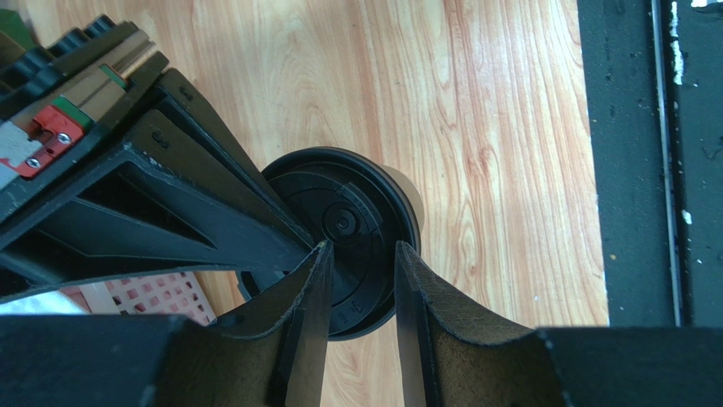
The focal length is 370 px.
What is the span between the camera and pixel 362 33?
23.5 centimetres

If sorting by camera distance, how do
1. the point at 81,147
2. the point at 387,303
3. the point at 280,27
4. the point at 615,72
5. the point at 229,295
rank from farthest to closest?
1. the point at 229,295
2. the point at 280,27
3. the point at 615,72
4. the point at 387,303
5. the point at 81,147

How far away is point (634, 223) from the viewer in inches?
8.16

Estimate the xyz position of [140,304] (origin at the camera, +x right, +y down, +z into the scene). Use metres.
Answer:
(-0.150, 0.064, 0.241)

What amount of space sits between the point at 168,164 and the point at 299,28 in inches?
7.43

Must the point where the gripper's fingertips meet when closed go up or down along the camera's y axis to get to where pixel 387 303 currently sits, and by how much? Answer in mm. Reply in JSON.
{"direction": "down", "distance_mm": 20}

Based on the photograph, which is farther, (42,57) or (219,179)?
(219,179)

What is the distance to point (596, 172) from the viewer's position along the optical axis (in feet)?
0.680

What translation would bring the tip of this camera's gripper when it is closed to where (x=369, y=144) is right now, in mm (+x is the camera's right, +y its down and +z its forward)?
(2, -61, 97)

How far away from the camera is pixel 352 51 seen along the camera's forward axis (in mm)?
239

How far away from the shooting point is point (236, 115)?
27.6 cm

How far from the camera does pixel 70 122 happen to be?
0.250 feet

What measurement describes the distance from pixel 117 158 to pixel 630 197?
0.788ft

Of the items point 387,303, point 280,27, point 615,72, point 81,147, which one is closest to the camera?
point 81,147

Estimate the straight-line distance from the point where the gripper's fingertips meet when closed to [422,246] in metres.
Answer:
0.104

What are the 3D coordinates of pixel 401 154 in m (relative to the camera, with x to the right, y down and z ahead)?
(0.023, -0.035, 0.240)

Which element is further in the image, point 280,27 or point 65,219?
point 280,27

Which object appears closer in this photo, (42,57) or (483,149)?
(42,57)

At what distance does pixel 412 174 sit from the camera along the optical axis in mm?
240

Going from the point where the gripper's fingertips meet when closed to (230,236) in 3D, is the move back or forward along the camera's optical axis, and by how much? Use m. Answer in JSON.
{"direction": "back", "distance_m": 0.021}

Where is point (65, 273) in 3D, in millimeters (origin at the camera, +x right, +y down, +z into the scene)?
(-96, 21, 115)

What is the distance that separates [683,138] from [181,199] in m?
0.237

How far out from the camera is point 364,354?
10.83 inches

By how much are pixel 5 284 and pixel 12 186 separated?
5.6cm

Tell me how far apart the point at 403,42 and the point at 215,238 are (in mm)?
168

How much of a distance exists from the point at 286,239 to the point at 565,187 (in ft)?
0.543

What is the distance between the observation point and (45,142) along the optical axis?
0.245ft
